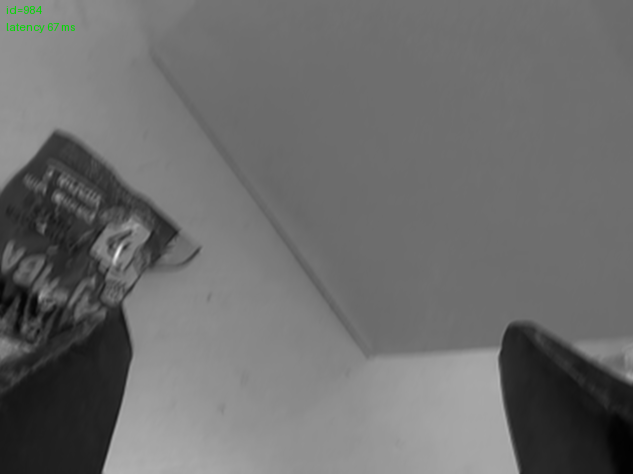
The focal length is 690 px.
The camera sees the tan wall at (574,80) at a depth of 22.3 centimetres.
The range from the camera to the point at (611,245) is 25.4 centimetres.
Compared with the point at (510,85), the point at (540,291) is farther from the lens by 5.0 centimetres.
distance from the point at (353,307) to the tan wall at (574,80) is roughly 19.3 centimetres
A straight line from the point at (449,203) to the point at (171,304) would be 14.2 centimetres long.
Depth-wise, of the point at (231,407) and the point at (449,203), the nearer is the point at (449,203).
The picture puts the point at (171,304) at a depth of 33.4 centimetres.
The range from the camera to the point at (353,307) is 38.1 centimetres.
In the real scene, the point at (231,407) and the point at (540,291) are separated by 16.1 centimetres, point to point.
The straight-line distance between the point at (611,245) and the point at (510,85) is 7.2 centimetres.
